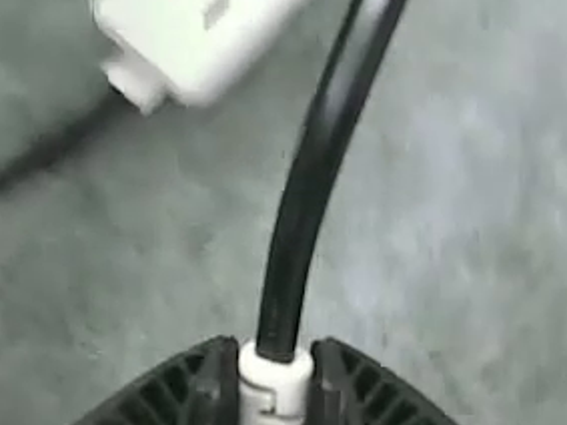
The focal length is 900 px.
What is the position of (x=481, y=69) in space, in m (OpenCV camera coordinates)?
(0.044, -0.032, 0.200)

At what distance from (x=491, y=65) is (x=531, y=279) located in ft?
0.162

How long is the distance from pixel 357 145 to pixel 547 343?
6.3 centimetres

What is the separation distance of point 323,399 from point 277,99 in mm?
96

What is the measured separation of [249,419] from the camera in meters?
0.124

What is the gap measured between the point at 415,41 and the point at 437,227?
42mm

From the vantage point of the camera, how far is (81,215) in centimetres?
20.2

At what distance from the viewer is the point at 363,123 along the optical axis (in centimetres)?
20.1

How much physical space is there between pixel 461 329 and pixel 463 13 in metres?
0.071

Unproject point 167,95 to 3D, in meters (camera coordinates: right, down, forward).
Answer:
(-0.025, -0.026, 0.200)

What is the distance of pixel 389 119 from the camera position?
0.658 feet

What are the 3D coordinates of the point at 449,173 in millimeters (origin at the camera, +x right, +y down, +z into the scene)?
(37, -9, 201)

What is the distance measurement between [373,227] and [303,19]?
49 mm

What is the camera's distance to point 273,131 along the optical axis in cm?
20.1

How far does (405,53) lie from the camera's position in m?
0.200

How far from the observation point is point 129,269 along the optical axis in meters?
0.203

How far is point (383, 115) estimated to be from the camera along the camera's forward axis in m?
0.200

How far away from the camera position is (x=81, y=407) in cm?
20.4
